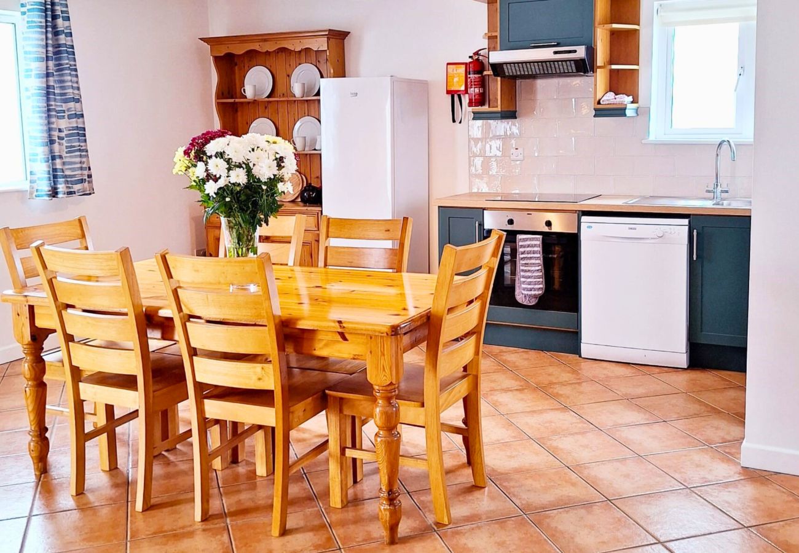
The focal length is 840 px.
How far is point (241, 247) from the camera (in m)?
3.201
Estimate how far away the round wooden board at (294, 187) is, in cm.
644.1
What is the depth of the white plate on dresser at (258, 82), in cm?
653.1
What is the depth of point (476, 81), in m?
5.434
